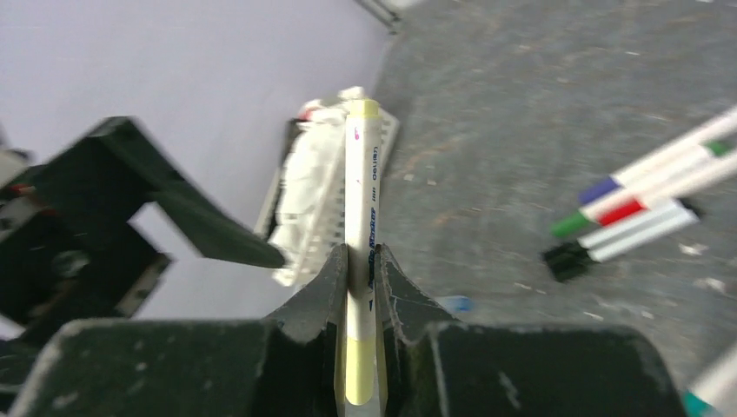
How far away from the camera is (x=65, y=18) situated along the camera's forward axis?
0.49 m

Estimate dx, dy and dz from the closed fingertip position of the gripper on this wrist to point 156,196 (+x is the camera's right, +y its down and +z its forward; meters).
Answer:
(-0.121, -0.024, 0.069)

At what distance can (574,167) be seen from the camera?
1.079ft

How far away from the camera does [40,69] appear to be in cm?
48.8

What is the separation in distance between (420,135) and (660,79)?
0.27 m

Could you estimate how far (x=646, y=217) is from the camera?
0.27m

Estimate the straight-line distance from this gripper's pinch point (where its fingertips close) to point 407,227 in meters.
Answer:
0.33

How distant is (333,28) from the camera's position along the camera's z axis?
704mm

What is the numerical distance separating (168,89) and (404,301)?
611 mm

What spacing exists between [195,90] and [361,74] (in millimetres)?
315

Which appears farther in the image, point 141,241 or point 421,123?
point 421,123

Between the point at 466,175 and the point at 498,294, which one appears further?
the point at 466,175

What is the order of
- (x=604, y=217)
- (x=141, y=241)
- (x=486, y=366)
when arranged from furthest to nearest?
(x=604, y=217)
(x=141, y=241)
(x=486, y=366)

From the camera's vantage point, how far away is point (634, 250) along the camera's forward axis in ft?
0.89

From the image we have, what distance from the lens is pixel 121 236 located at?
8.52 inches

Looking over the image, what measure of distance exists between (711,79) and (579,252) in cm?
15.4

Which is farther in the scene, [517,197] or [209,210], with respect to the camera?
[517,197]

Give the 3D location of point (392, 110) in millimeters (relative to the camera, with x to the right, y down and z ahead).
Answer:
(41, -158, 599)

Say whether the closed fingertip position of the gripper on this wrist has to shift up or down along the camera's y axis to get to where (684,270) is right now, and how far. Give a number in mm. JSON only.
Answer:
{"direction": "down", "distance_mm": 23}

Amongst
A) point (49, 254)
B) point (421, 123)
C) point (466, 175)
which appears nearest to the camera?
point (49, 254)

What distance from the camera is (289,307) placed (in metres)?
0.09

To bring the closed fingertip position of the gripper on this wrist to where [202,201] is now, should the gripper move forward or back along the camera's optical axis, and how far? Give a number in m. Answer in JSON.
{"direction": "forward", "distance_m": 0.068}

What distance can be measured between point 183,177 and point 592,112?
0.34 m

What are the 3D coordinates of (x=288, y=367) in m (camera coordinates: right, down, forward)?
(-0.010, 0.020, 0.046)

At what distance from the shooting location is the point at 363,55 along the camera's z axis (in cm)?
74.8

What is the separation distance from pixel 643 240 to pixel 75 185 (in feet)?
1.18

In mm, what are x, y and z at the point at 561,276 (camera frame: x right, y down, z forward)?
(156, 53, 299)
